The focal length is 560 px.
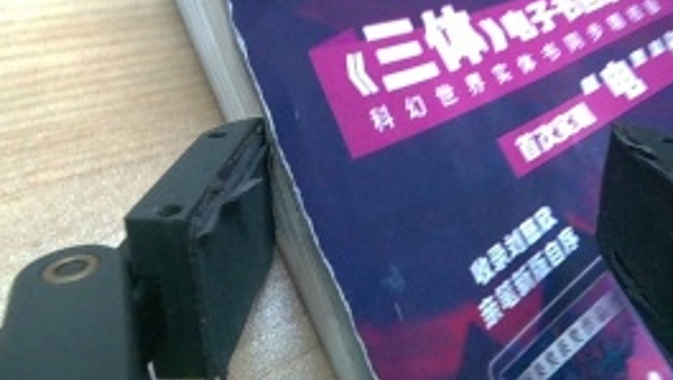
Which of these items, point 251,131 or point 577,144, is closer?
point 251,131

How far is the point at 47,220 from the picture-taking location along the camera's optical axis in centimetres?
10.8

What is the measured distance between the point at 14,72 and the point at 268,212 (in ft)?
0.209

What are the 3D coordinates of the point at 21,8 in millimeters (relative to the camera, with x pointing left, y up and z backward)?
(68, 40, -127)

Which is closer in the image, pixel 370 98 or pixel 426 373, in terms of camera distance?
pixel 426 373

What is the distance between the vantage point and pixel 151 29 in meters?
0.131

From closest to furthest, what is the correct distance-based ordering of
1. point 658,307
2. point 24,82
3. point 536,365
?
point 658,307 < point 536,365 < point 24,82

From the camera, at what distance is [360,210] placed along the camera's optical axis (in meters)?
0.102

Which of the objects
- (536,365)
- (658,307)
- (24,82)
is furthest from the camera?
(24,82)

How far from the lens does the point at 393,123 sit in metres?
0.113

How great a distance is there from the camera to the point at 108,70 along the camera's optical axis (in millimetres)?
124

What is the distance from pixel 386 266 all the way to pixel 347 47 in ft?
0.157

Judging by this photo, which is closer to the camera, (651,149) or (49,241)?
(651,149)

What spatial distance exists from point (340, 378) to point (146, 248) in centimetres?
4.8

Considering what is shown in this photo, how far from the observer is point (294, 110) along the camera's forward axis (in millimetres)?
105

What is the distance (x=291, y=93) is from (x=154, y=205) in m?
0.042

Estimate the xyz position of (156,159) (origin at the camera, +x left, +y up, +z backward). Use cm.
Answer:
(3.6, 0.6, -11.7)

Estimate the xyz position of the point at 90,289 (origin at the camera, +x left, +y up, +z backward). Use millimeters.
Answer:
(28, -11, -68)

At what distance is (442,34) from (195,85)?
58 mm

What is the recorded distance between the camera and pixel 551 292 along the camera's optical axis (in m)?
0.107

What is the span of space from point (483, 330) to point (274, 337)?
3.8cm

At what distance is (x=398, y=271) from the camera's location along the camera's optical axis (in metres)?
0.099

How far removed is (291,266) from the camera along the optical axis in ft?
0.359
